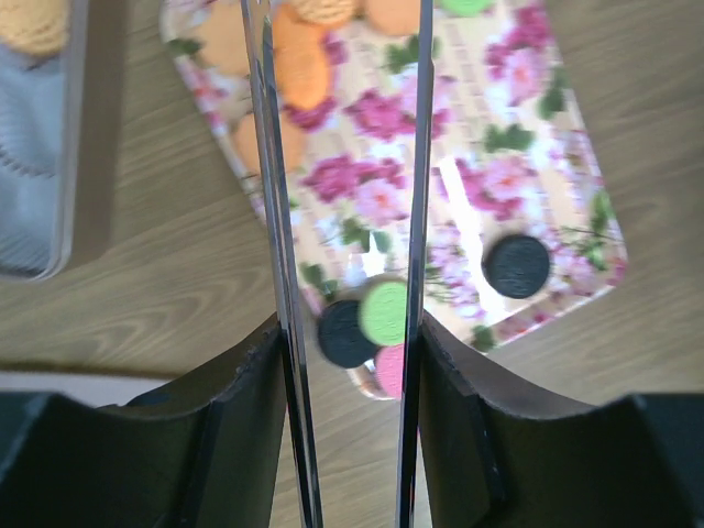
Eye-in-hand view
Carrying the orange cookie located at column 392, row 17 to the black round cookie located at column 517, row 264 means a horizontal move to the right in the frame.
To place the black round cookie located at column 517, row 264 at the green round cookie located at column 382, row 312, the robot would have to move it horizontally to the left in the image.
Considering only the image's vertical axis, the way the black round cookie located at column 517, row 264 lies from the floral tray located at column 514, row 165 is down.
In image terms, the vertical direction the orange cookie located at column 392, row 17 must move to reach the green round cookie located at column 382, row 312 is down.
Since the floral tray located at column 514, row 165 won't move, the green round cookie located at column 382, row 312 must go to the right in the image to meet it.
